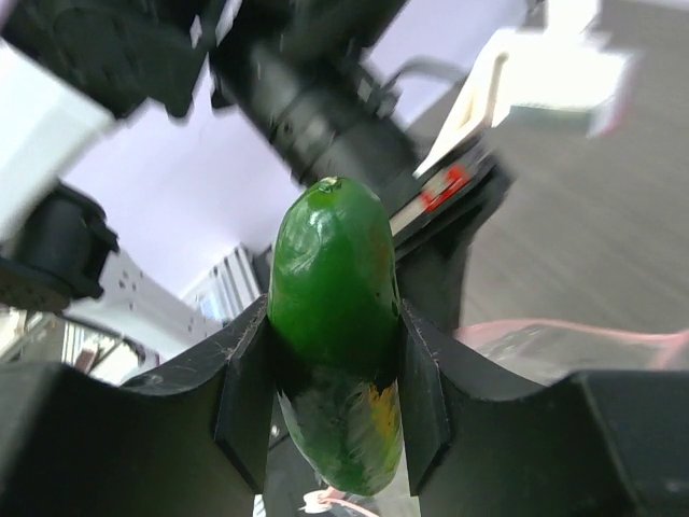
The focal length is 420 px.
Operator: How far back from the lens is the point at column 463, row 145?
Robot: 16.1 cm, roughly.
Operator: Compare the depth of the point at column 374, row 181 and the point at column 47, row 252; which is closer to the camera?
Robot: The point at column 374, row 181 is nearer.
Operator: Which is the more distant of the point at column 532, row 256 and the point at column 594, row 366?
Robot: The point at column 532, row 256 is deeper.
Operator: Give the depth of the point at column 646, row 276 relative to the camera.
Robot: The camera is 42.5 cm from the point at column 646, row 276.
Operator: Guess how far the point at column 626, row 205 is from the lens.
Robot: That's 47.0 cm.
